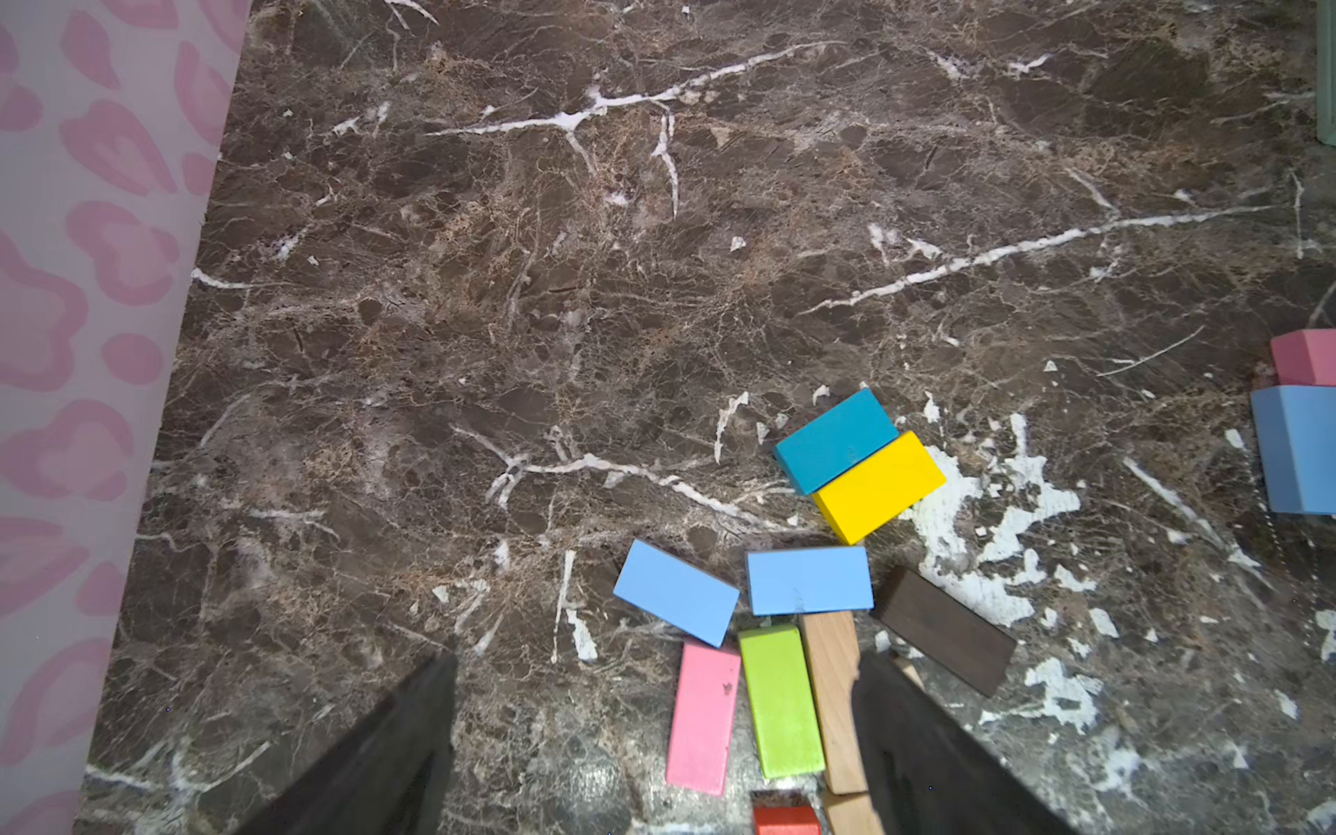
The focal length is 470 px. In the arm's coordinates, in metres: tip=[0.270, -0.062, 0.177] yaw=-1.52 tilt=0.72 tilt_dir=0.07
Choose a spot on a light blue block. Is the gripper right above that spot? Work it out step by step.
Light blue block: at (661, 584)
Spot straight below the gripper: (660, 597)
Gap right in the image ≈ 0.000 m
Gap up in the image ≈ 0.007 m
Image right, in the arm's axes = (cos(yaw), sin(yaw)) = (cos(-1.52), sin(-1.52)) = (0.051, -0.999)
Image up, in the arm's axes = (-sin(yaw), cos(yaw)) = (0.999, 0.051)
Move = gap right × image right + gap up × image up = 0.000 × (0.051, -0.999) + 0.007 × (0.999, 0.051) = (0.007, 0.000) m
Goal = tip + move = (0.270, -0.062) + (0.007, 0.000) = (0.277, -0.062) m
Distance to move = √(0.007² + 0.000²) = 0.007 m
Lined up (within 0.02 m)? 0.007 < 0.02, so yes
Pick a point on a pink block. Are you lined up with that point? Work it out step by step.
Pink block: at (707, 685)
Spot straight below the gripper: (660, 597)
Gap right in the image ≈ 0.022 m
Gap up in the image ≈ -0.038 m
Image right, in the arm's axes = (cos(yaw), sin(yaw)) = (cos(-1.52), sin(-1.52)) = (0.051, -0.999)
Image up, in the arm's axes = (-sin(yaw), cos(yaw)) = (0.999, 0.051)
Move = gap right × image right + gap up × image up = 0.022 × (0.051, -0.999) + (-0.038) × (0.999, 0.051) = (-0.037, -0.024) m
Goal = tip + move = (0.270, -0.062) + (-0.037, -0.024) = (0.233, -0.086) m
Distance to move = √((-0.037)² + (-0.024)²) = 0.044 m
Lined up (within 0.02 m)? 0.044 ≥ 0.02, so no
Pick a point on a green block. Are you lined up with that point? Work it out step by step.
Green block: at (772, 648)
Spot straight below the gripper: (660, 597)
Gap right in the image ≈ 0.055 m
Gap up in the image ≈ -0.022 m
Image right, in the arm's axes = (cos(yaw), sin(yaw)) = (cos(-1.52), sin(-1.52)) = (0.051, -0.999)
Image up, in the arm's axes = (-sin(yaw), cos(yaw)) = (0.999, 0.051)
Move = gap right × image right + gap up × image up = 0.055 × (0.051, -0.999) + (-0.022) × (0.999, 0.051) = (-0.019, -0.056) m
Goal = tip + move = (0.270, -0.062) + (-0.019, -0.056) = (0.251, -0.118) m
Distance to move = √((-0.019)² + (-0.056)²) = 0.059 m
Lined up (within 0.02 m)? 0.059 ≥ 0.02, so no
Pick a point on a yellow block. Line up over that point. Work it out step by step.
Yellow block: at (897, 476)
Spot straight below the gripper: (660, 597)
Gap right in the image ≈ 0.125 m
Gap up in the image ≈ 0.056 m
Image right, in the arm's axes = (cos(yaw), sin(yaw)) = (cos(-1.52), sin(-1.52)) = (0.051, -0.999)
Image up, in the arm's axes = (-sin(yaw), cos(yaw)) = (0.999, 0.051)
Move = gap right × image right + gap up × image up = 0.125 × (0.051, -0.999) + 0.056 × (0.999, 0.051) = (0.062, -0.122) m
Goal = tip + move = (0.270, -0.062) + (0.062, -0.122) = (0.332, -0.184) m
Distance to move = √(0.062² + (-0.122)²) = 0.137 m
Already lined up (within 0.02 m)? 0.137 ≥ 0.02, so no
